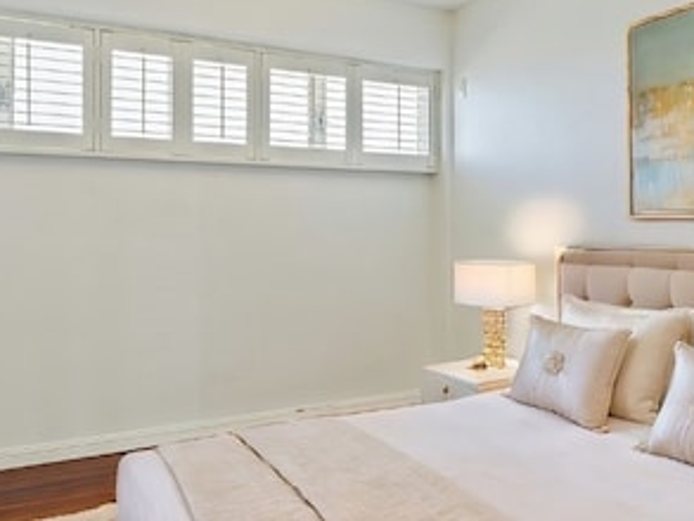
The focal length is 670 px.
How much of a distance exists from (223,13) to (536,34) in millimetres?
1843

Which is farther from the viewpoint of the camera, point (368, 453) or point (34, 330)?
point (34, 330)

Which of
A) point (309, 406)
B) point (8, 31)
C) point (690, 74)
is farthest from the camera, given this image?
point (309, 406)

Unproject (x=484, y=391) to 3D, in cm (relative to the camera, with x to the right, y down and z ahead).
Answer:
(70, 65, 333)

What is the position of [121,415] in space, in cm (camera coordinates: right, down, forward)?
(-125, 87, 404)

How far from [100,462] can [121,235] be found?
125cm

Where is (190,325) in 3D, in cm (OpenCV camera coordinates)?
(-90, 38, 416)

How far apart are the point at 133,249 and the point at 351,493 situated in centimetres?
256

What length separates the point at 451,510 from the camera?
1742 mm

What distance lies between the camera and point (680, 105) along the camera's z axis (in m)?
2.84

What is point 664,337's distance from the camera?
2557mm

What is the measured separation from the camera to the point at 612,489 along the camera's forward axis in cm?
191

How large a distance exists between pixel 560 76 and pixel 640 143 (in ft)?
2.42

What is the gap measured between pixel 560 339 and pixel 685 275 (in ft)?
2.03

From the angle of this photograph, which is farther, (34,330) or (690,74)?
(34,330)

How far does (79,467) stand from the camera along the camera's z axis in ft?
12.5

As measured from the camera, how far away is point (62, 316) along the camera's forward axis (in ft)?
12.8

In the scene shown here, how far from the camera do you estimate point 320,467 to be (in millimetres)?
2097

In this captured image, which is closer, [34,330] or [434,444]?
[434,444]

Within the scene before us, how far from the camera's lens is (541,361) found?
2.74 metres

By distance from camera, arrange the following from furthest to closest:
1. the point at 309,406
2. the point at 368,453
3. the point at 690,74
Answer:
the point at 309,406 > the point at 690,74 > the point at 368,453

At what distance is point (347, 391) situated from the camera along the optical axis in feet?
15.1

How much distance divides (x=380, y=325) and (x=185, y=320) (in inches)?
51.0
